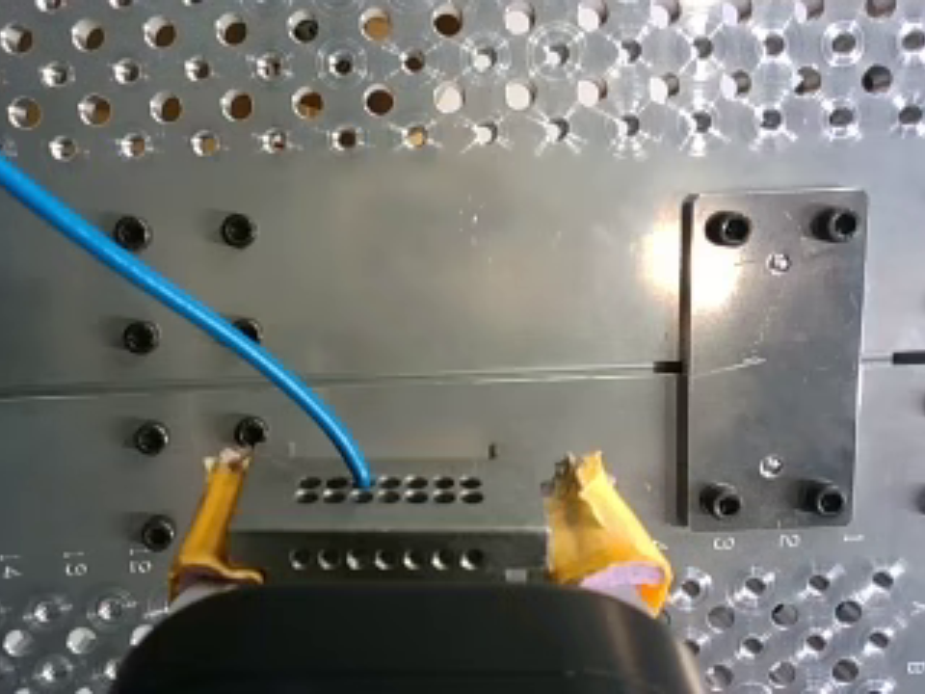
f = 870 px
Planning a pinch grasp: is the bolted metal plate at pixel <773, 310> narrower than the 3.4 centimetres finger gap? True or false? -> False.
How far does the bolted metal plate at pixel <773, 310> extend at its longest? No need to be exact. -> 10 centimetres.
